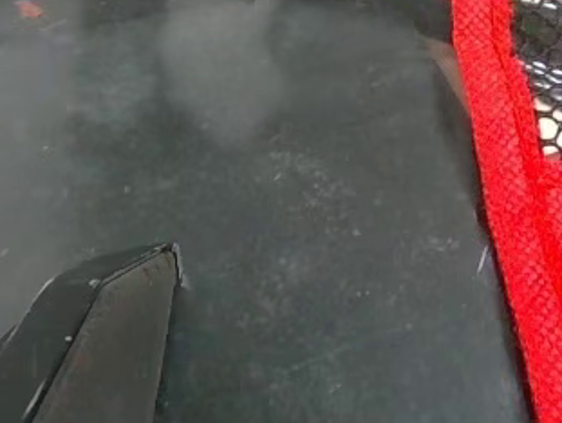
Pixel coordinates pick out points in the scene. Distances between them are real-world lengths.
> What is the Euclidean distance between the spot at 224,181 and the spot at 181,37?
~3 cm
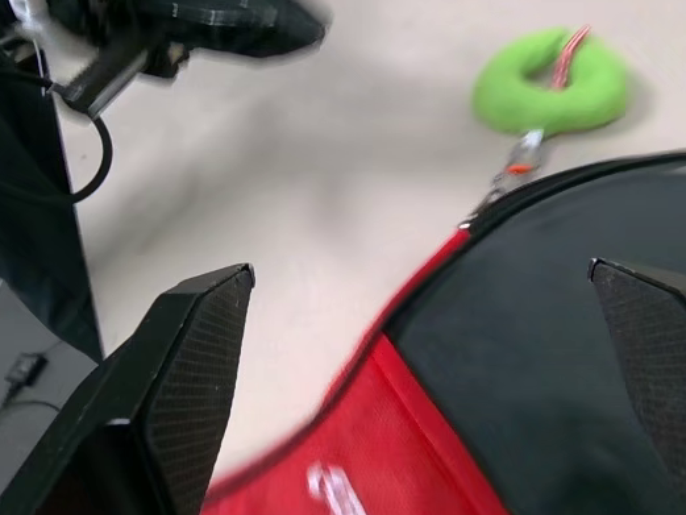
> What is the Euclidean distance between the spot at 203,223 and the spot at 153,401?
~25 cm
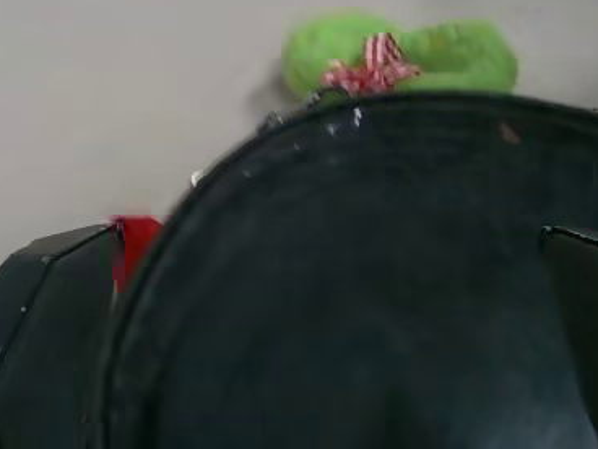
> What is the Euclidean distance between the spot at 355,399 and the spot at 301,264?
~4 cm
